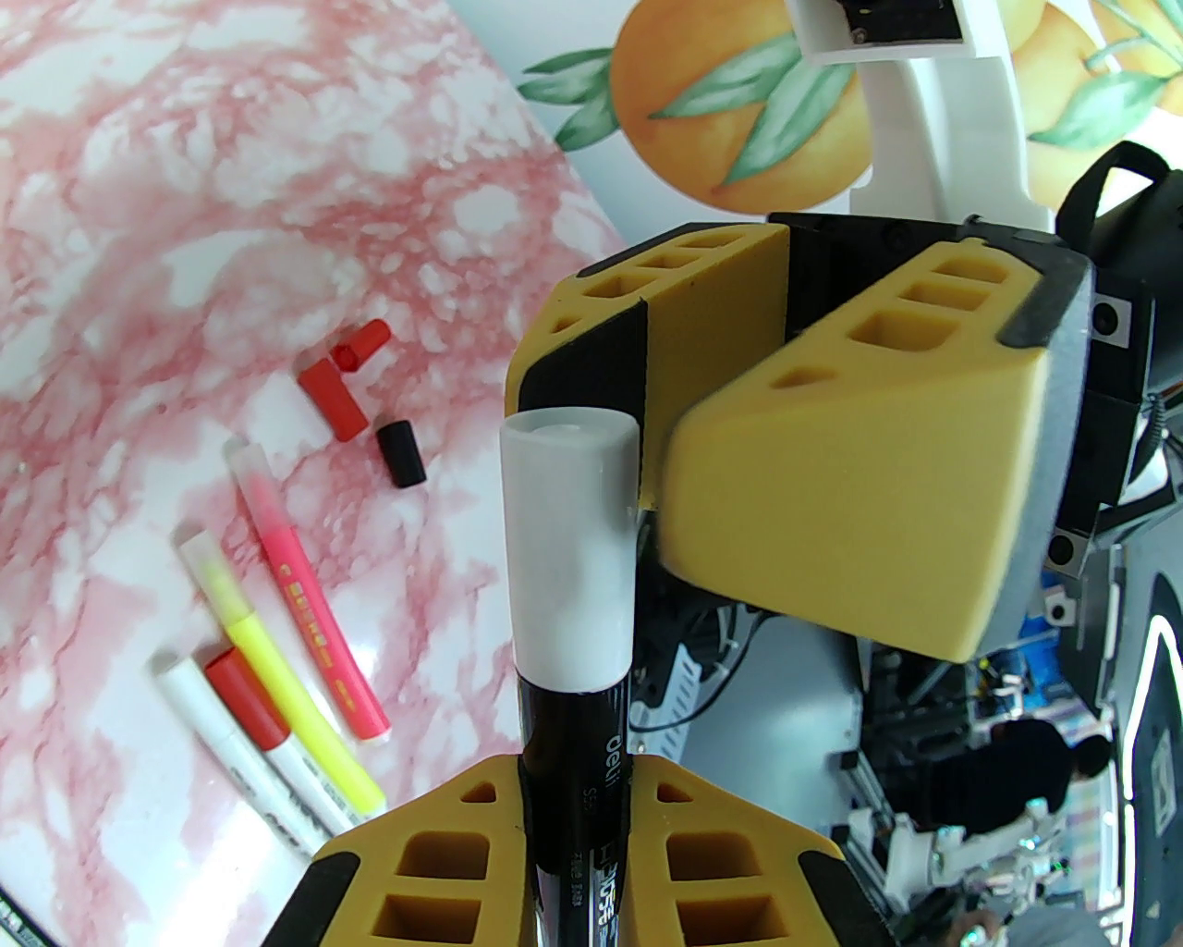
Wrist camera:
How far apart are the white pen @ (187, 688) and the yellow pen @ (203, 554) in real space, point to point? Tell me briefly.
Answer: About 2.0 inches, straight-line.
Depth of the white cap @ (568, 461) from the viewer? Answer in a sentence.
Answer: The camera is 2.4 inches from the white cap @ (568, 461).
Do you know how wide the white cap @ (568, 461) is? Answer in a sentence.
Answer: I'd put it at 0.5 inches.
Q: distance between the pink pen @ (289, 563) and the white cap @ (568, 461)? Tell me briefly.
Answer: ~7.9 inches
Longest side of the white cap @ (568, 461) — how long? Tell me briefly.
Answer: around 1.3 inches
